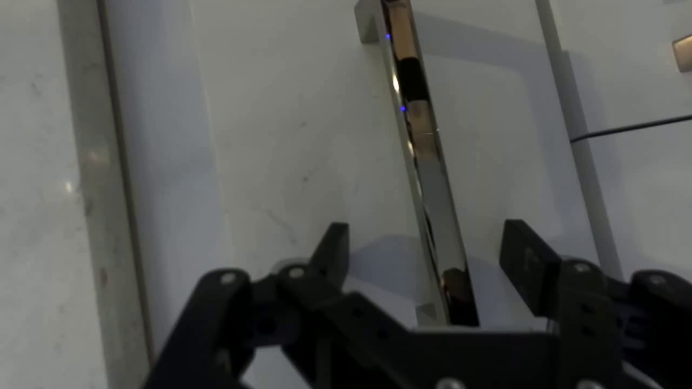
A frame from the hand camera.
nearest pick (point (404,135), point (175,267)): point (404,135)
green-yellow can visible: no
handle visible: yes
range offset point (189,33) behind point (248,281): 7 centimetres
